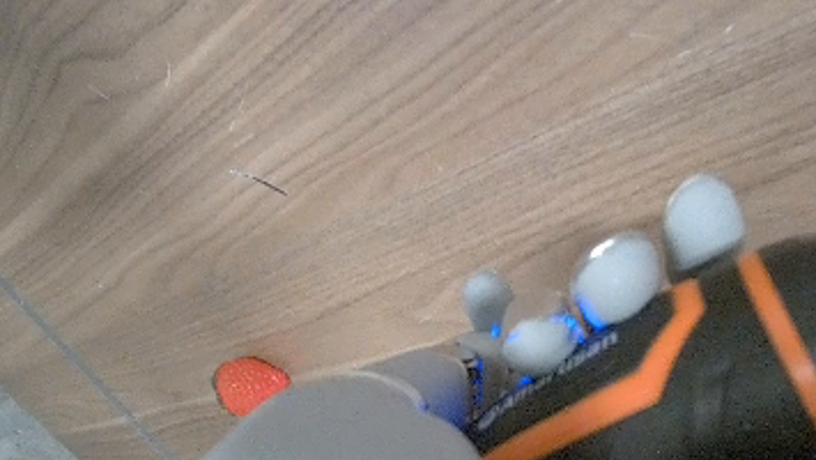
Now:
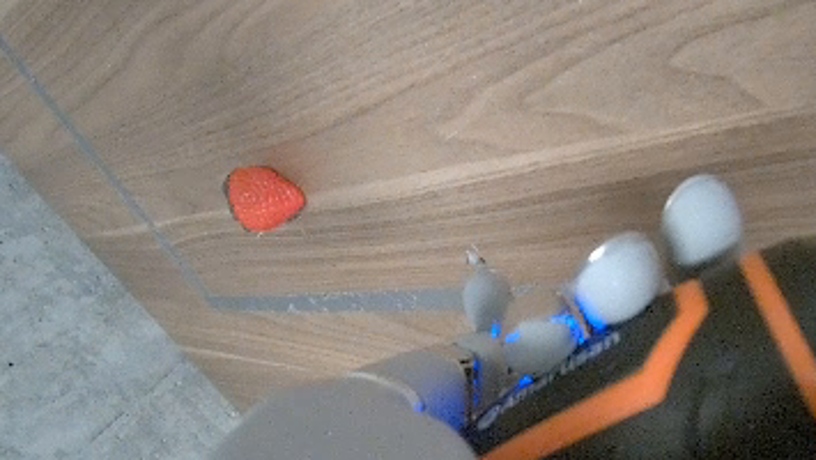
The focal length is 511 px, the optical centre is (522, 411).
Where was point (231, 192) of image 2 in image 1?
[218, 383]
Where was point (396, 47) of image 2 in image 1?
[373, 255]
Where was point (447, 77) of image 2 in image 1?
[419, 274]
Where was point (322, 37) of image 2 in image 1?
[306, 252]
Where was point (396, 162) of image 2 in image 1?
[376, 342]
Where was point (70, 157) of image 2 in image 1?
[51, 364]
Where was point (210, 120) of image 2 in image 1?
[197, 323]
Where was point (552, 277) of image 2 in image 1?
hidden
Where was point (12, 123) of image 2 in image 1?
out of view
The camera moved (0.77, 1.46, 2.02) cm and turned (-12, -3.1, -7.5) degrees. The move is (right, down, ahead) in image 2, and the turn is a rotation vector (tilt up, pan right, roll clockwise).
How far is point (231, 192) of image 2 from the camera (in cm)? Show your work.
Same point in image 1: (218, 383)
Lens distortion: small, but non-square pixels can throw off triangulation
Depth by eye ≈ 35.1 cm
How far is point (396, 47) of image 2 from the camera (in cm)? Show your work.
Same point in image 1: (373, 255)
Lens distortion: small, but non-square pixels can throw off triangulation
Depth by eye ≈ 25.5 cm
